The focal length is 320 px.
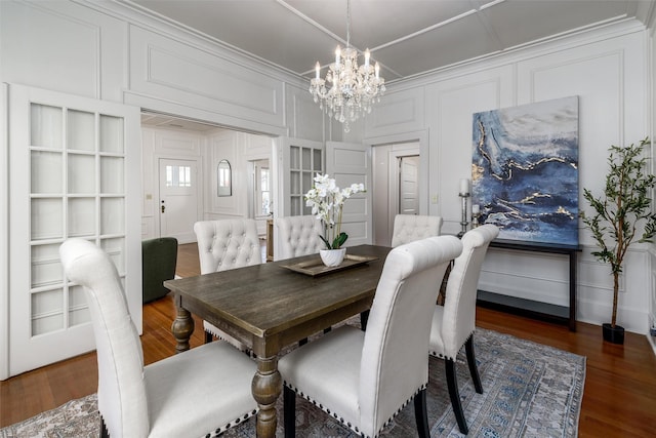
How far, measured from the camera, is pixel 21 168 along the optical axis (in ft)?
7.10

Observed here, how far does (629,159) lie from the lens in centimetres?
270

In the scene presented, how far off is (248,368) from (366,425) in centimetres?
52

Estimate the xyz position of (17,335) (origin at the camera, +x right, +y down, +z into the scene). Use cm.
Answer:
(-213, 80, 218)

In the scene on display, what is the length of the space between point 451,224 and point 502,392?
231cm

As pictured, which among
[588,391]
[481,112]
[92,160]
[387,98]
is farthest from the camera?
[387,98]

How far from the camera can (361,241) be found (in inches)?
183

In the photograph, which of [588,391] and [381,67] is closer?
[588,391]

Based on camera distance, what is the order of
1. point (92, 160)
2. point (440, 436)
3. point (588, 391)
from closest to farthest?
point (440, 436) < point (588, 391) < point (92, 160)

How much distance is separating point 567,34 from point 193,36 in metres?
3.64

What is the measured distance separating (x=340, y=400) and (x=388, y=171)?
5849 mm

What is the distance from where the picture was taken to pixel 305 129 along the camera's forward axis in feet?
14.3

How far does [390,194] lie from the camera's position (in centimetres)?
669

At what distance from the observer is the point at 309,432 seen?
1.62 meters

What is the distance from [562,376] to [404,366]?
1.62 metres

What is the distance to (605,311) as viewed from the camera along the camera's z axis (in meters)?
3.06

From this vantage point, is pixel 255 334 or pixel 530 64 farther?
pixel 530 64

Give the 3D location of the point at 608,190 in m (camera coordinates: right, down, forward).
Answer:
(2.47, -0.25, 2.80)

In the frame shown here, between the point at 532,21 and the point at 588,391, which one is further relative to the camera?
the point at 532,21

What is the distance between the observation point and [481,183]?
144 inches

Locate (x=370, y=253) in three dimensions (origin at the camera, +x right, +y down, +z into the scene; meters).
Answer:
(0.35, 0.28, 2.58)

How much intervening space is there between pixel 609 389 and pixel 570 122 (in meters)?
2.40

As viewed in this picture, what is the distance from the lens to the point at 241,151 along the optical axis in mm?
7297
